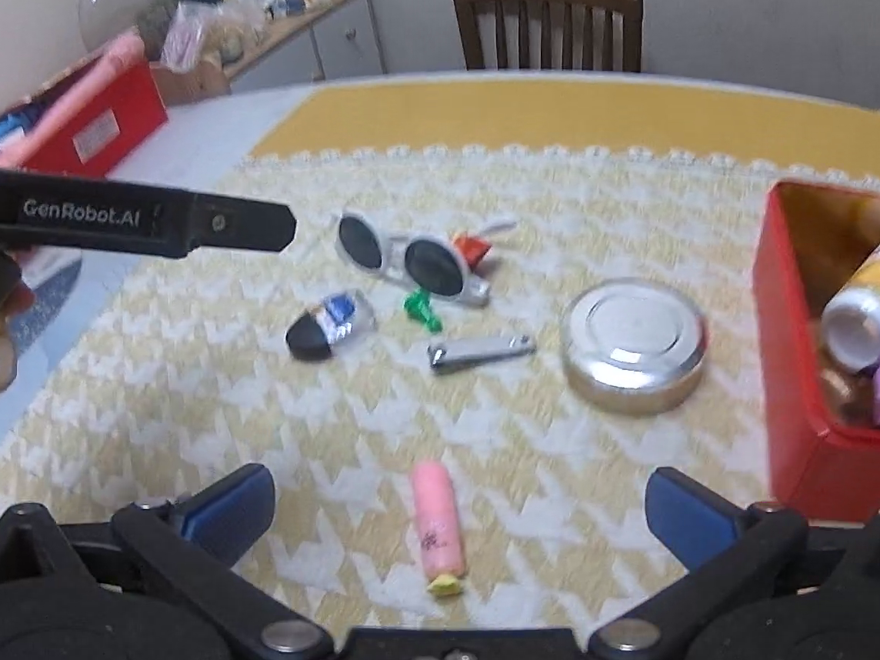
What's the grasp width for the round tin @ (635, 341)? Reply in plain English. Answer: Approximately 7.2 cm.
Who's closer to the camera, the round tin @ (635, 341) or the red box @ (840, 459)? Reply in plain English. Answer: The red box is closer.
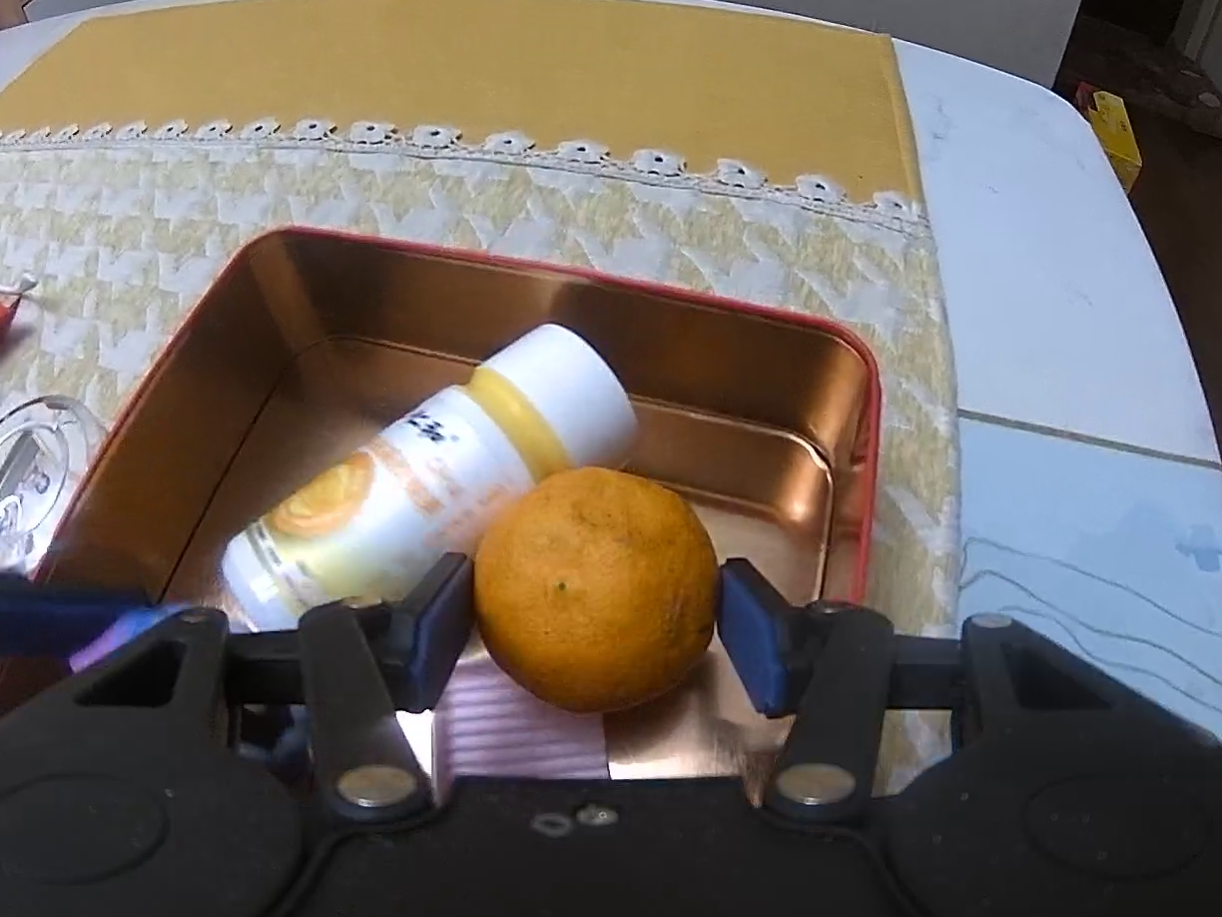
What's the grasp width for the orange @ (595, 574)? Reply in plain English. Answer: Approximately 4.5 cm.
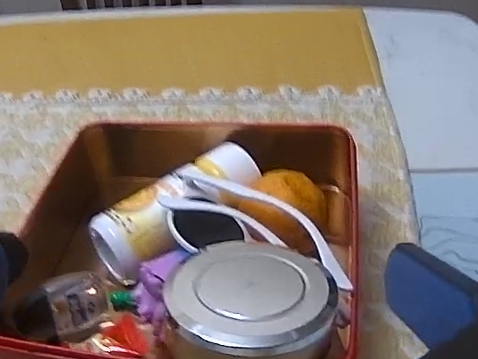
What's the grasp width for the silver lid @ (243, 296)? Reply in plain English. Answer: Approximately 7.2 cm.
